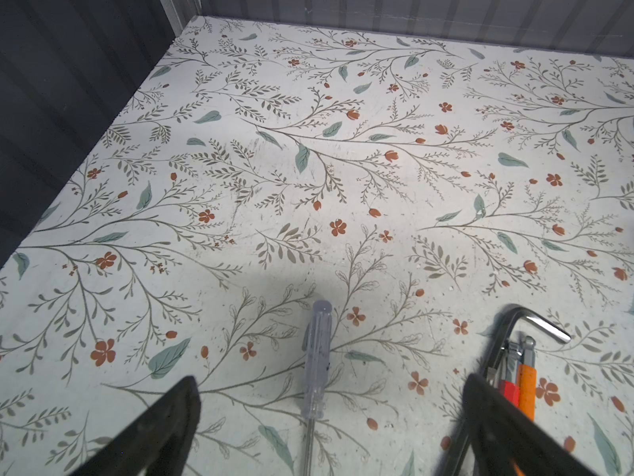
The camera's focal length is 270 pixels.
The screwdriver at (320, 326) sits 117 millimeters from the gripper's fingertips.
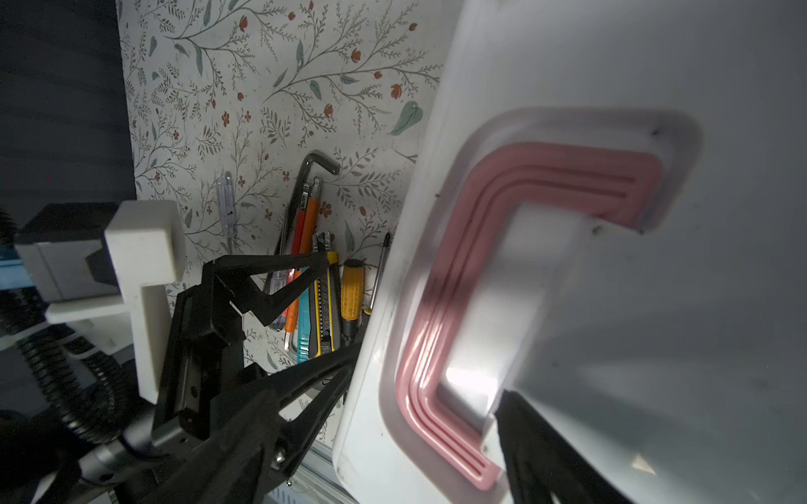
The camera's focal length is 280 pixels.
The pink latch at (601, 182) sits 92 millimeters from the gripper's fingertips.
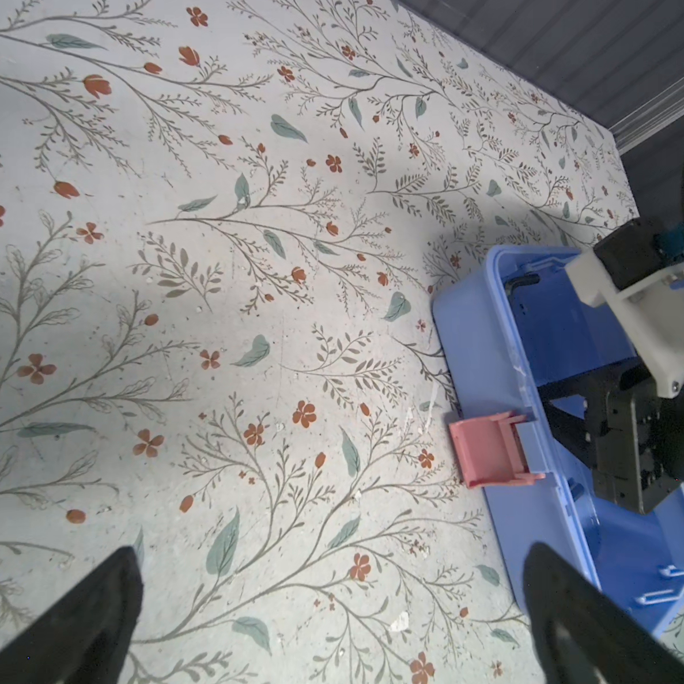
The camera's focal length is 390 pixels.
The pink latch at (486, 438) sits 228 millimeters from the gripper's fingertips.
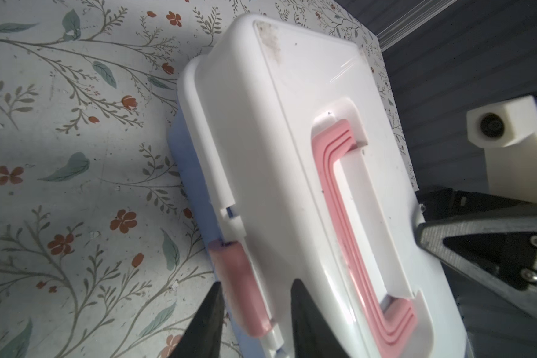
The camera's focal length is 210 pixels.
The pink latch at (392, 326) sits 86 millimeters from the gripper's fingertips.
